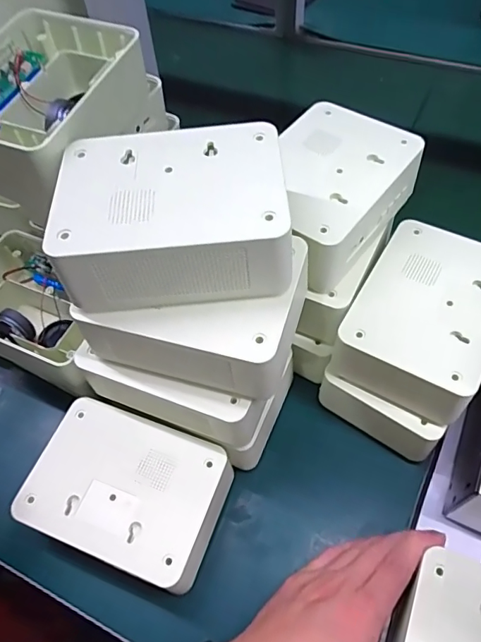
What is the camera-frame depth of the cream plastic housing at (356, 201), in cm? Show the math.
Edge pixels: (326, 101), (326, 294)
Physical size across the view ≈ 15.5 cm
Size in pixels = 294 − 101 = 193 px
Focal length ≈ 470 px
Distance from the camera = focal length × physical size / size in pixels = 470 × 15.5 / 193 = 37.7 cm
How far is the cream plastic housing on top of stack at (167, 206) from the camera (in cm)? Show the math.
Edge pixels: (46, 222), (291, 222)
Physical size across the view ≈ 15.5 cm
Size in pixels = 291 − 46 = 245 px
Distance from the camera = focal length × physical size / size in pixels = 470 × 15.5 / 245 = 29.7 cm
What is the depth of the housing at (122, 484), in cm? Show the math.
Edge pixels: (37, 459), (213, 531)
Physical size across the view ≈ 15.2 cm
Size in pixels = √((213 − 37)² + (531 − 459)²) = 190 px
Distance from the camera = focal length × physical size / size in pixels = 470 × 15.2 / 190 = 37.6 cm
